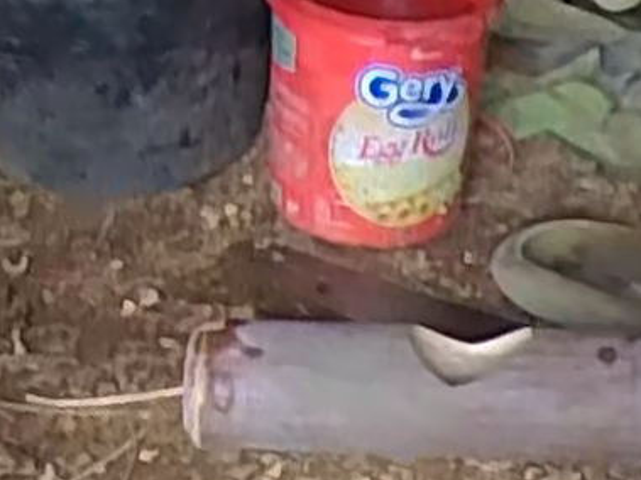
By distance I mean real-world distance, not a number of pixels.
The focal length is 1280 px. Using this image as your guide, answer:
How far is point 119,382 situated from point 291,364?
13.5 centimetres

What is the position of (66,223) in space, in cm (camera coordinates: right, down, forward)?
(-15.9, -0.9, 83.1)

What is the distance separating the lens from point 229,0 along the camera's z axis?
2.558 feet

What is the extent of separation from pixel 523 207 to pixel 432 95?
5.70 inches

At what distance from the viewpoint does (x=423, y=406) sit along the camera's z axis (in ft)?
2.059

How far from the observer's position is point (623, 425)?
0.611m

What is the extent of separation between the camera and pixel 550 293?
0.756 meters

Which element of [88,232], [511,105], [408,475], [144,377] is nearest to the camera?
[408,475]

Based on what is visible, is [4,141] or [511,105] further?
[511,105]

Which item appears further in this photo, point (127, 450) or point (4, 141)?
point (4, 141)

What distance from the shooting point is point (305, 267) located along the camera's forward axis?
2.611ft

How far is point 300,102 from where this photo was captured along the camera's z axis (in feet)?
2.549

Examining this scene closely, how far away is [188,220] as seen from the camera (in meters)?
0.848

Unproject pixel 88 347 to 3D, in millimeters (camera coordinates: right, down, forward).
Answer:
(-132, 62, 748)

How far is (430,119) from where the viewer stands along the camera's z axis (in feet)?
2.521

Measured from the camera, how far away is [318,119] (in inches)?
30.30

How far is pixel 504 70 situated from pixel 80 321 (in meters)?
0.375

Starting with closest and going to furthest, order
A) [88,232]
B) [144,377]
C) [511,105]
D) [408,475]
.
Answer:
[408,475] < [144,377] < [88,232] < [511,105]

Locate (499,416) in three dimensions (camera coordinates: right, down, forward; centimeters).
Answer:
(8.8, 8.7, 62.1)

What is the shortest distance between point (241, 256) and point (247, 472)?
0.185 meters

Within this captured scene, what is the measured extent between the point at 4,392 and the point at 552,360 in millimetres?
303

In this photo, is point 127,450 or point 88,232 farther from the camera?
point 88,232

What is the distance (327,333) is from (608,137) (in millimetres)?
348
